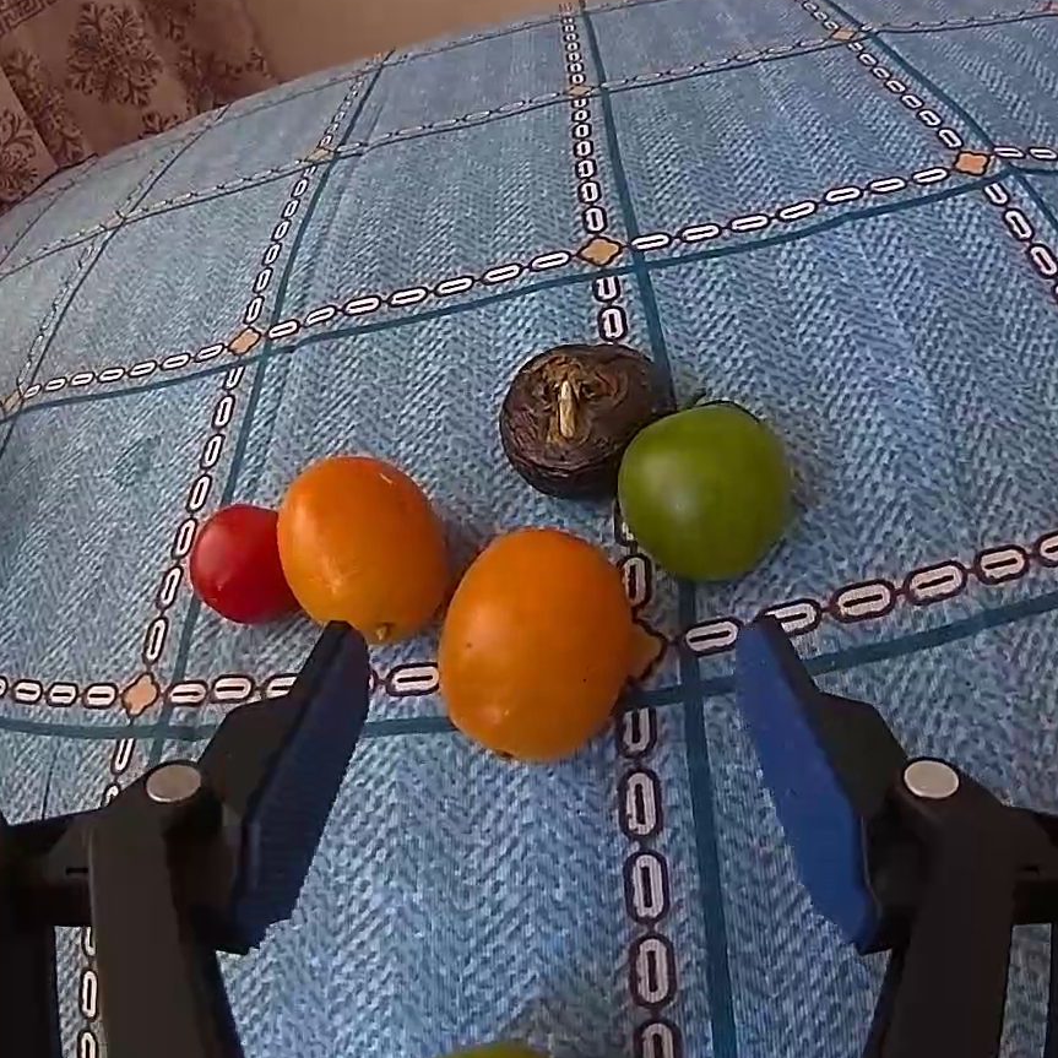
Prompt: How wide does the hand have to open to take the green fruit located at (x=705, y=478) (centimetres)?
Response: Edge to edge, the green fruit located at (x=705, y=478) spans 3.3 cm.

Prompt: How wide is the round orange fruit located at (x=364, y=557), so I know how far to open the claw (centimetres)?
Response: In reality, the round orange fruit located at (x=364, y=557) is 3.5 cm wide.

Prompt: How far into the scene is the round orange fruit located at (x=364, y=557), counting from the camera (centimetres)?
Response: The distance between the lens and the round orange fruit located at (x=364, y=557) is 14.7 cm.

Prompt: The green fruit located at (x=705, y=478) is how far from the camera (centimetres)?
Response: The depth of the green fruit located at (x=705, y=478) is 14.0 cm.

